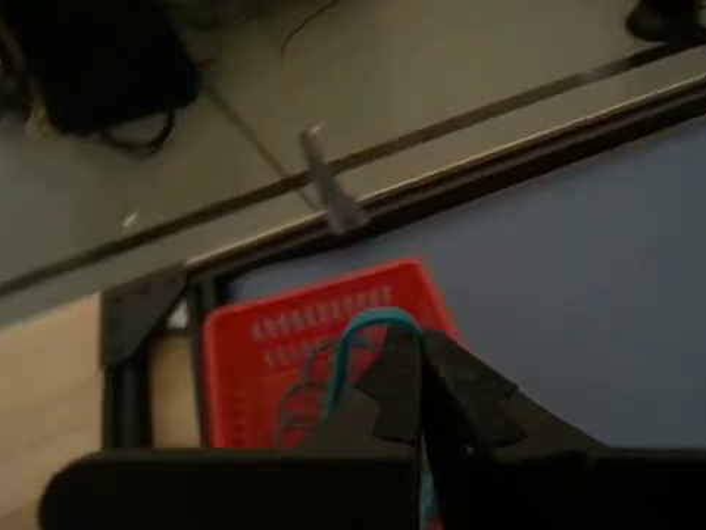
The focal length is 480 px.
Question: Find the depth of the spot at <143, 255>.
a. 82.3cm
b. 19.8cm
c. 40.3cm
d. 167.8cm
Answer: d.

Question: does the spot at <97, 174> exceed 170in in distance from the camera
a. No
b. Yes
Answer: a.

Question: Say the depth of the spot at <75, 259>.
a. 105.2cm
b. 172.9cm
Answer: b.

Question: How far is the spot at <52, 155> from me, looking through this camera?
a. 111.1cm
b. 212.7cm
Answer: b.

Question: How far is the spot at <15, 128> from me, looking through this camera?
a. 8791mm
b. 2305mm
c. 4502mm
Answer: b.

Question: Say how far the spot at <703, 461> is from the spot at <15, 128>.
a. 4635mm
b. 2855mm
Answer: b.

